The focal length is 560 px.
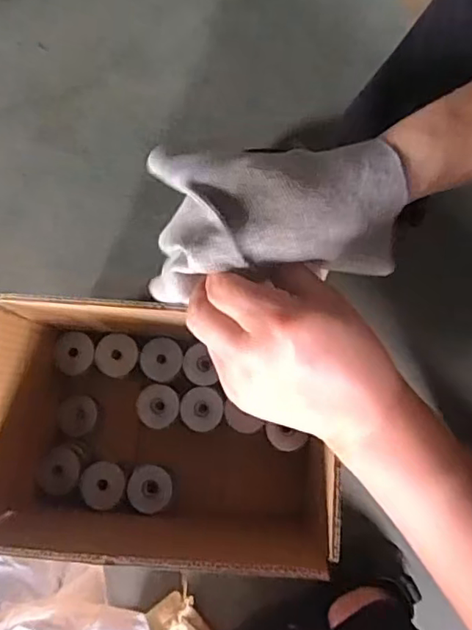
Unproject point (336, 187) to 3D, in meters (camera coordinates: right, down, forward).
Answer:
(0.050, -0.063, 0.274)

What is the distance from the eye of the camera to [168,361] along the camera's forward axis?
2.135 feet

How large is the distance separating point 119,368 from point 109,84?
42.3 centimetres

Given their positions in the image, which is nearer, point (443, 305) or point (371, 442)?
point (371, 442)

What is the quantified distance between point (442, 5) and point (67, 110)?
551 millimetres

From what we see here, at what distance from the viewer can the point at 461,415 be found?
683 millimetres

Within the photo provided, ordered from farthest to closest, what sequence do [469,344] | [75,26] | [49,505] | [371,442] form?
[75,26] → [469,344] → [49,505] → [371,442]

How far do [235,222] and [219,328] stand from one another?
0.053 meters

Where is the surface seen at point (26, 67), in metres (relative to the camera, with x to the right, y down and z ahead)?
(-0.308, -0.363, 0.802)

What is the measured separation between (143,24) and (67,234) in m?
0.342

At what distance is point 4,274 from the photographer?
762mm

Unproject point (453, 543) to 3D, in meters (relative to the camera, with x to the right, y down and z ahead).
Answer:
(0.098, 0.103, 0.263)

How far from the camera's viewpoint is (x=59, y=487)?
2.019 feet

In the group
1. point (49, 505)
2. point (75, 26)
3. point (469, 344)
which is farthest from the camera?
point (75, 26)

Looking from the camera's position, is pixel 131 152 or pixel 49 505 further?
pixel 131 152

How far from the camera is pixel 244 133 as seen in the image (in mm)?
755

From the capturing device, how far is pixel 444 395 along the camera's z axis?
2.289 ft

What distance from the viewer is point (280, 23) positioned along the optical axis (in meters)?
0.791

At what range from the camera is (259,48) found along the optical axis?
784 millimetres

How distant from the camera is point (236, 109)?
760 mm

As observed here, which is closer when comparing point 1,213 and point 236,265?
point 236,265

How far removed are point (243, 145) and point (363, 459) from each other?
1.877ft

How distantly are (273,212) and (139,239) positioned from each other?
0.503m
